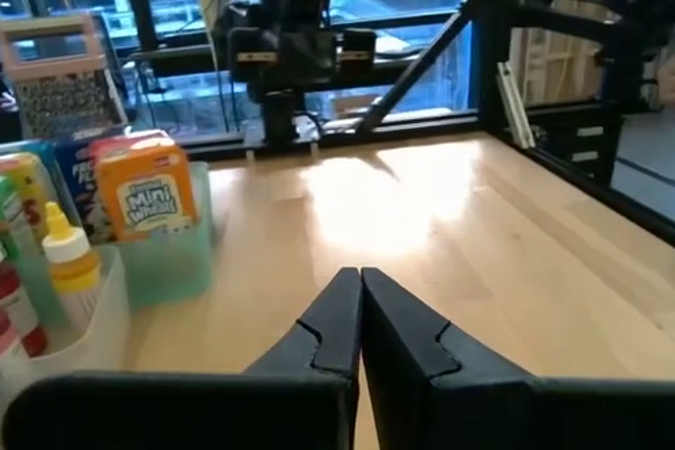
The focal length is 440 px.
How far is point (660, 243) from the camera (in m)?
0.406
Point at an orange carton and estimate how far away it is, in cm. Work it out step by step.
Pixel: (141, 163)
Edges: (99, 193), (189, 174)
Size in the image = √((189 − 99)² + (193 − 174)²) = 92 px
Real size ≈ 7.7 cm
Depth = focal length × real size / size in the image = 440 × 7.7 / 92 = 36.8 cm
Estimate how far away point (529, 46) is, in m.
3.343
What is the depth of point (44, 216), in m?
0.400
